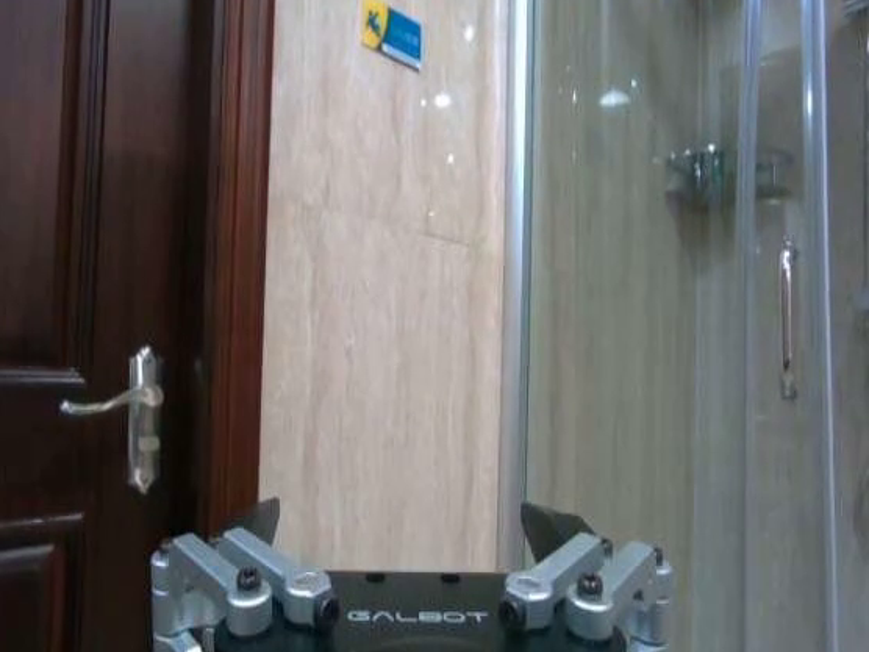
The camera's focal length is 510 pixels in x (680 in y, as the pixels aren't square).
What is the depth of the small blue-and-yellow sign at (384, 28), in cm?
85.7
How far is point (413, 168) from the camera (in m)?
0.837
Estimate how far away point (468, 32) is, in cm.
91.9
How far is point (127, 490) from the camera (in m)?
0.664
